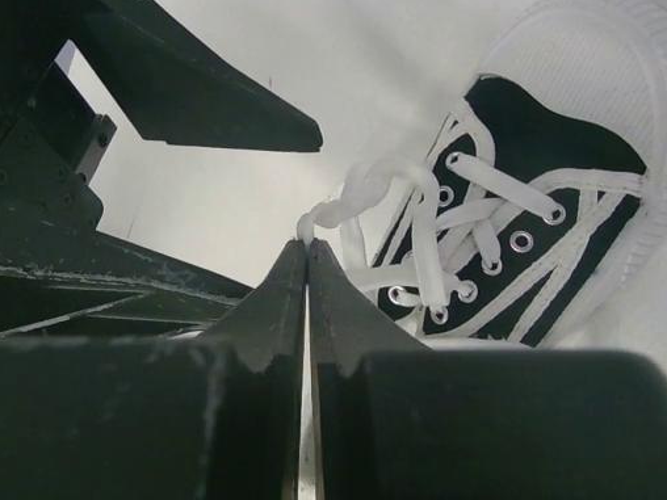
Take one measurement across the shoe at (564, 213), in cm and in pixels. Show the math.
Physical span: about 9.8 cm
Edges: (462, 99), (627, 282)
Span in pixels = sqrt((627 - 462)^2 + (282 - 99)^2) = 246 px
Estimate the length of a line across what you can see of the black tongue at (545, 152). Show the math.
Physical span: about 2.7 cm
Edges: (532, 179), (564, 117)
Span in pixels = sqrt((564 - 532)^2 + (179 - 117)^2) = 70 px
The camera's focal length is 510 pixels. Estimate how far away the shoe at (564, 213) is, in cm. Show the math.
Depth = focal length * physical span / span in pixels = 510 * 9.8 / 246 = 20.3 cm
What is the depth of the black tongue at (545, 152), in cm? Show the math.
Depth = focal length * physical span / span in pixels = 510 * 2.7 / 70 = 19.7 cm
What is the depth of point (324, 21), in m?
0.32
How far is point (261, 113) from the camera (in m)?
0.17
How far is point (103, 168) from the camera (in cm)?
52.3
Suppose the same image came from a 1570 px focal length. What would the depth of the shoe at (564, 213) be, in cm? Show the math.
Depth = focal length * physical span / span in pixels = 1570 * 9.8 / 246 = 62.5 cm
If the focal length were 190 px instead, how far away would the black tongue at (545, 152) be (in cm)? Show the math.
Depth = focal length * physical span / span in pixels = 190 * 2.7 / 70 = 7.3 cm
